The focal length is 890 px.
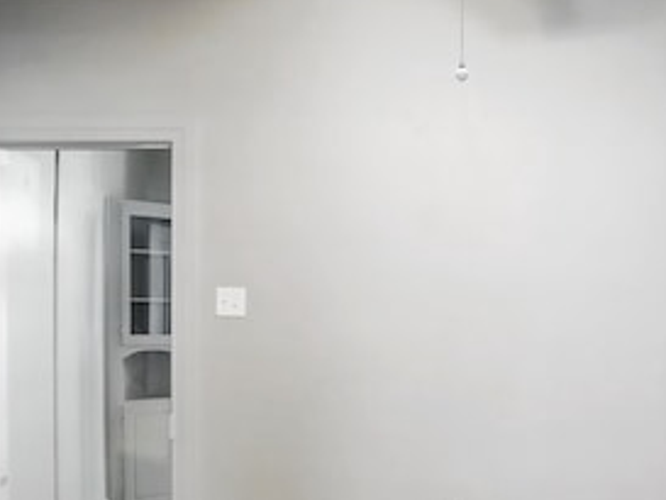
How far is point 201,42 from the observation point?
400cm

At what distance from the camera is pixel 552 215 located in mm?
3728

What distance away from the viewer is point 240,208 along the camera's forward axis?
3.91 meters

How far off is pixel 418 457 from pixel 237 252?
1.16m

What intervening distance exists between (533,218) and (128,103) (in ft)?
5.91

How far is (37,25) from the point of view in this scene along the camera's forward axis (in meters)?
4.11

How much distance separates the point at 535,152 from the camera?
148 inches

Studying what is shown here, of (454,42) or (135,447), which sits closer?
(454,42)

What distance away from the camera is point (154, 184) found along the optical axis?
6165 mm

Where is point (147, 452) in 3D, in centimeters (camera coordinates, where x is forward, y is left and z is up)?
(568, 114, -128)

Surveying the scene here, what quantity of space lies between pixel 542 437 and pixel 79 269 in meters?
2.95

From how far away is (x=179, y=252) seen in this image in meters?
3.90

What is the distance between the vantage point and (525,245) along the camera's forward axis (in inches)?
147

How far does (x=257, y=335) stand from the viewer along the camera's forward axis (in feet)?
12.6

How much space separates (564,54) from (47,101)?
223 cm

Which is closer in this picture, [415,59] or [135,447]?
[415,59]

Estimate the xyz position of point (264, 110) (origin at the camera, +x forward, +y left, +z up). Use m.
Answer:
(3.93, 0.28, 0.59)

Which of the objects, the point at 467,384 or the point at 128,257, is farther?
the point at 128,257

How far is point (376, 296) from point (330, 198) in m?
0.46

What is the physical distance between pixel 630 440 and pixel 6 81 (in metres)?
3.09

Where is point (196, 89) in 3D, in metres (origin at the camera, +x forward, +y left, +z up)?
(3.99, 0.57, 0.68)
